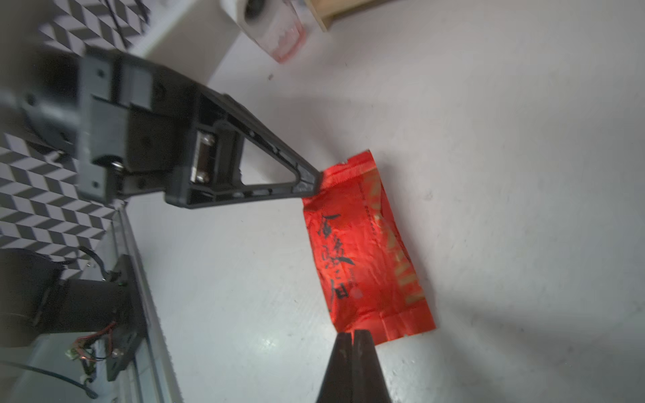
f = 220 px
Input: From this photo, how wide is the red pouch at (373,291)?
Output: 5.6 centimeters
